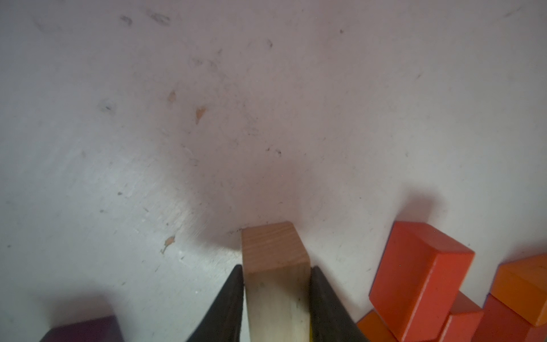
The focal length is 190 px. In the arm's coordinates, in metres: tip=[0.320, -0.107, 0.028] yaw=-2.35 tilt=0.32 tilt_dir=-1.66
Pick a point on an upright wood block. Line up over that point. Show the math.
Upright wood block: pixel (274, 251)
Going straight down, the gripper lands at: (274, 276)
Offset right in the image ≈ -0.001 m
Offset up in the image ≈ 0.016 m
Image right, in the arm's axes = (cos(yaw), sin(yaw)) = (cos(-2.35), sin(-2.35)) = (-0.703, -0.711)
Image up, in the arm's axes = (-sin(yaw), cos(yaw)) = (0.711, -0.703)
Move = offset right × image right + offset up × image up = -0.001 × (-0.703, -0.711) + 0.016 × (0.711, -0.703) = (0.012, -0.011) m
New position = tip + move = (0.320, -0.107) + (0.012, -0.011) = (0.332, -0.118) m
Distance to move = √(0.012² + (-0.011)²) = 0.016 m
Lined up before the move (within 0.02 m)? 0.016 < 0.02, so yes
